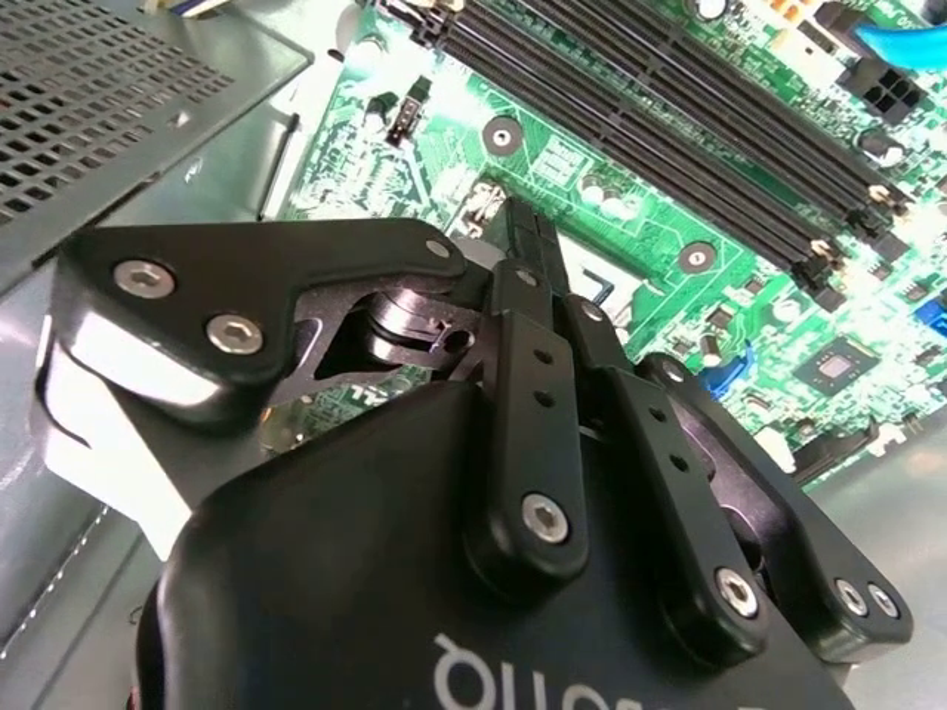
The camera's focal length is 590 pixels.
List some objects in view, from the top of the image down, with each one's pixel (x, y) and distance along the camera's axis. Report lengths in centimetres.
black RAM slot: [617, 45]; 15.2 cm
blue cable: [907, 49]; 11.9 cm
black RAM slot: [503, 53]; 15.6 cm
perforated metal panel: [95, 104]; 10.9 cm
green motherboard: [407, 129]; 16.8 cm

